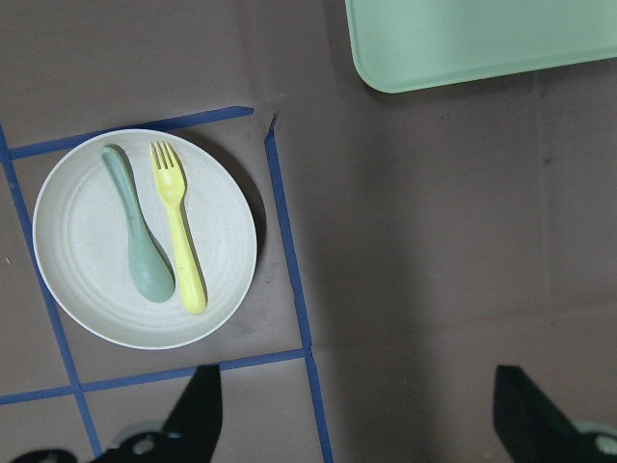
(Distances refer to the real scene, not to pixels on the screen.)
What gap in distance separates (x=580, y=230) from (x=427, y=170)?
0.159m

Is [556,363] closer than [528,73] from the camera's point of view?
No

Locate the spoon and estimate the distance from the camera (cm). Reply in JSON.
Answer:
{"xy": [140, 242], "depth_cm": 42.0}

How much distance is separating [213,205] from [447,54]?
251 mm

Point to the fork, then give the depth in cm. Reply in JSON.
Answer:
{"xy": [178, 227], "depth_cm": 41.5}

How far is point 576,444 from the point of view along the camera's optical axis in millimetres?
106

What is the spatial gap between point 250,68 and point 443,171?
0.199 meters

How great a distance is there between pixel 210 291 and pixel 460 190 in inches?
10.12

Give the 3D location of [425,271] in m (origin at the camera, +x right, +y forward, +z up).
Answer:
(0.110, 0.433, -0.040)

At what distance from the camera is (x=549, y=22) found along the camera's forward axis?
386 mm

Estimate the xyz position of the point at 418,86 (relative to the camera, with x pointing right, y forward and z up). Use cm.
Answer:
(9.2, 38.7, 12.5)

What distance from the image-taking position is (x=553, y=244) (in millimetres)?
427

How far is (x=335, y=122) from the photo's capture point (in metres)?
0.406

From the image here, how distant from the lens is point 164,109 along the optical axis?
406mm

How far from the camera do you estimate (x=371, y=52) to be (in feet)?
1.279

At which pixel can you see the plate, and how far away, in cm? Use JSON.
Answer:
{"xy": [78, 242], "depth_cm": 42.7}

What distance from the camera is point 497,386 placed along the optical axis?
14.4 centimetres

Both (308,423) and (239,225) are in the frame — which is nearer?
(239,225)

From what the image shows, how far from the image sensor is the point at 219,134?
41.0 centimetres
